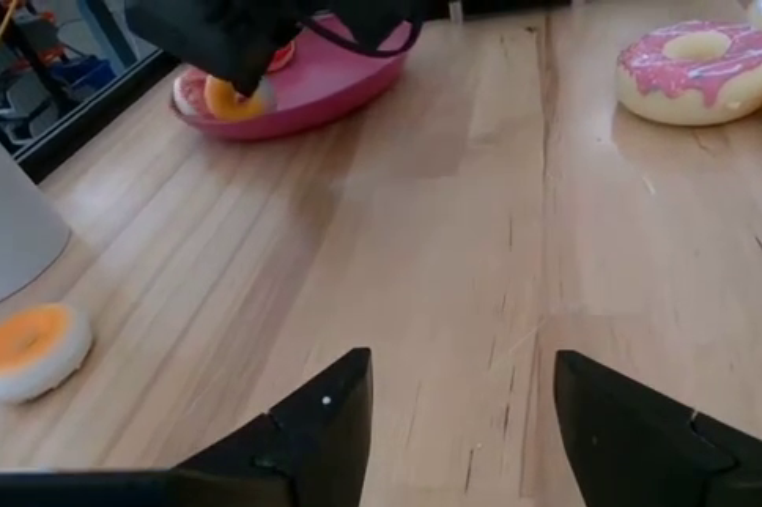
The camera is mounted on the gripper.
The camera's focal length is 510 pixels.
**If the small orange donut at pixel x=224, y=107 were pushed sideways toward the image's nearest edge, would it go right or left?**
left

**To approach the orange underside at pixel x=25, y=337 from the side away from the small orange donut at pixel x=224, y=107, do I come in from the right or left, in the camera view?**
left

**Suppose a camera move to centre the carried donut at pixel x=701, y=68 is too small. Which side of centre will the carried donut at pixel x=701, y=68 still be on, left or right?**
right

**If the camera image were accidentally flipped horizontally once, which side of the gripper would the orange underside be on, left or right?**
right

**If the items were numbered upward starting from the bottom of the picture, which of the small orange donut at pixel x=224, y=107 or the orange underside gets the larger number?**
the small orange donut

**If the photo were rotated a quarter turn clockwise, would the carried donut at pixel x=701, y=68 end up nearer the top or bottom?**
bottom

